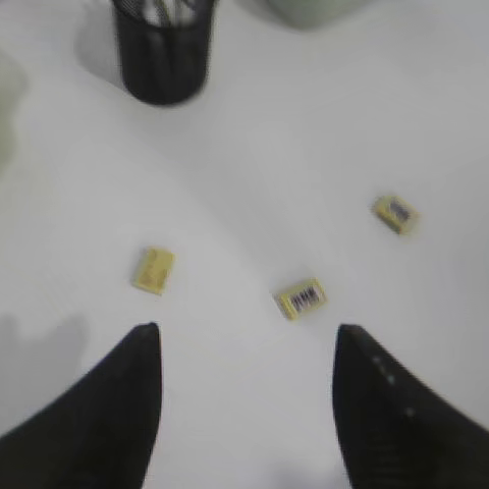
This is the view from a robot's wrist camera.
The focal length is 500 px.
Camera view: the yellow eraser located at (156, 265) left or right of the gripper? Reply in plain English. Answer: To bring the tool in line with the yellow eraser located at (156, 265), nudge it left.
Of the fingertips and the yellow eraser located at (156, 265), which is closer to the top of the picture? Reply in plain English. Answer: The yellow eraser located at (156, 265) is closer to the top edge than the fingertips.
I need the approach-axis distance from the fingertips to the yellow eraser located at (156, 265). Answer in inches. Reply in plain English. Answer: The yellow eraser located at (156, 265) lies ahead of the gripper tips, along the gripper axis, by 9.2 in.
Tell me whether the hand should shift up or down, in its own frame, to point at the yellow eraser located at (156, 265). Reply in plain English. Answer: In gripper coordinates, pointing straight at the yellow eraser located at (156, 265) requires the gripper to move down.
